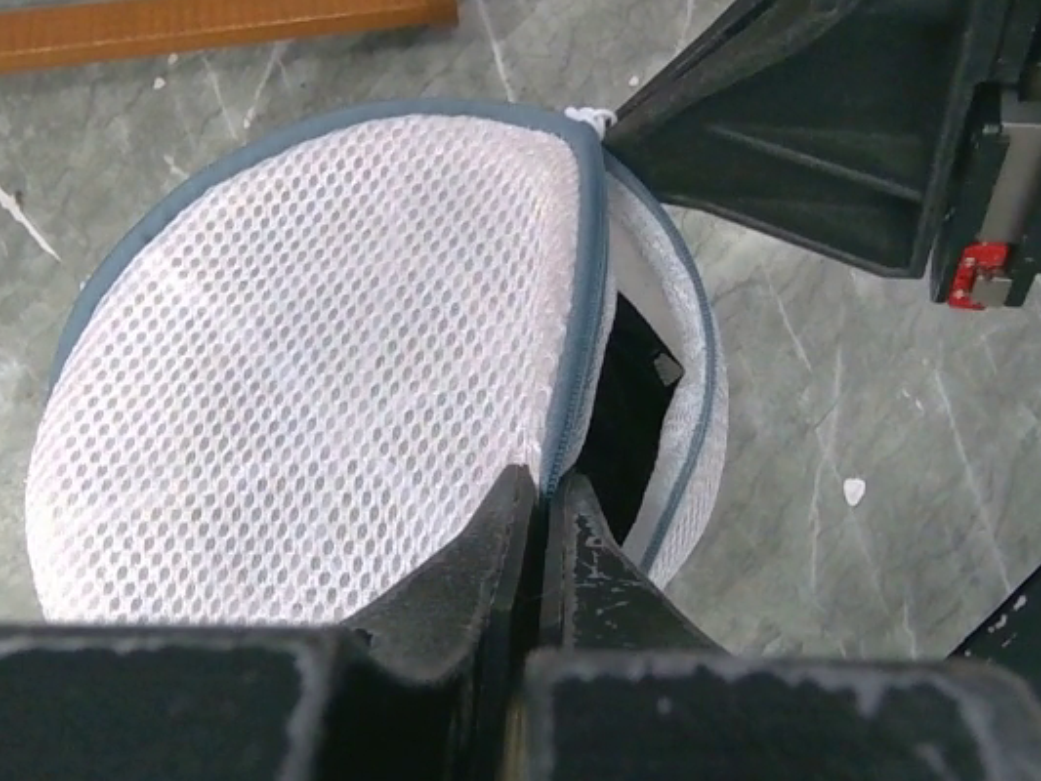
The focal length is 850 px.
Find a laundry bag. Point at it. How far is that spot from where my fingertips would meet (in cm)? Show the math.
Where the fingertips would meet: at (552, 487), depth: about 14.9 cm
Laundry bag: at (356, 319), depth: about 17.7 cm
Forward = object depth - fingertip depth = 17.7 - 14.9 = 2.8 cm
Right of the fingertips: about -4.3 cm
Down from the fingertips: about -3.2 cm
Straight-line distance = sqrt(forward^2 + right^2 + down^2) = sqrt(2.8^2 + (-4.3)^2 + (-3.2)^2) = 6.0 cm
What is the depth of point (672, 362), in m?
0.189
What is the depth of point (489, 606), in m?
0.086
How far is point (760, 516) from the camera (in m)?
0.322
